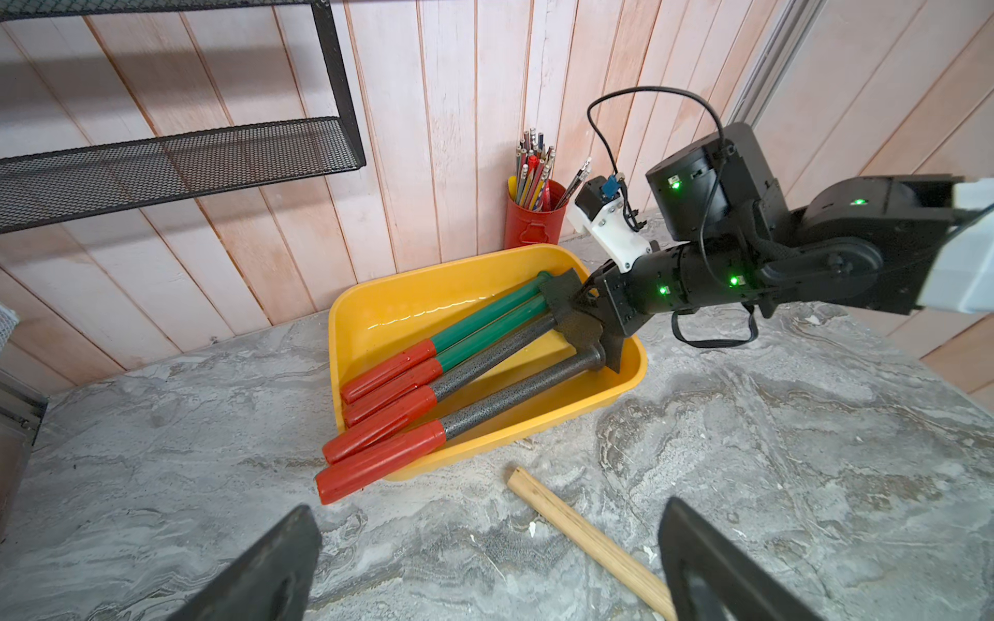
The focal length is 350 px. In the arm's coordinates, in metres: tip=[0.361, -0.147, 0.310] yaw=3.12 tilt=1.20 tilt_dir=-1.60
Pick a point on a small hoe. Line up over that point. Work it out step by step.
Small hoe: at (495, 358)
Going straight down, the gripper lands at: (482, 611)
Offset right in the image ~ 0.012 m
Offset up in the image ~ 0.212 m
Image right, in the arm's axes = (cos(yaw), sin(yaw)) = (cos(3.12), sin(3.12)) = (-1.000, 0.022)
Image up, in the arm's axes = (-sin(yaw), cos(yaw)) = (-0.022, -1.000)
Move = offset right * image right + offset up * image up = 0.012 * (-1.000, 0.022) + 0.212 * (-0.022, -1.000) = (-0.017, -0.212) m
New position = tip + move = (0.361, -0.147) + (-0.017, -0.212) = (0.344, -0.359) m
Distance to move = sqrt((-0.017)**2 + (-0.212)**2) = 0.213 m
Lined up already (within 0.02 m)? 0.213 >= 0.02, so no
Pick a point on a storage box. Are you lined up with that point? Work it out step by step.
Storage box: at (386, 311)
Going straight down, the gripper lands at: (482, 611)
Offset right in the image ~ -0.138 m
Offset up in the image ~ 0.306 m
Image right, in the arm's axes = (cos(yaw), sin(yaw)) = (cos(3.12), sin(3.12)) = (-1.000, 0.022)
Image up, in the arm's axes = (-sin(yaw), cos(yaw)) = (-0.022, -1.000)
Move = offset right * image right + offset up * image up = -0.138 * (-1.000, 0.022) + 0.306 * (-0.022, -1.000) = (0.131, -0.309) m
New position = tip + move = (0.361, -0.147) + (0.131, -0.309) = (0.492, -0.456) m
Distance to move = sqrt(0.131**2 + (-0.309)**2) = 0.336 m
Lined up (within 0.02 m)? 0.336 >= 0.02, so no
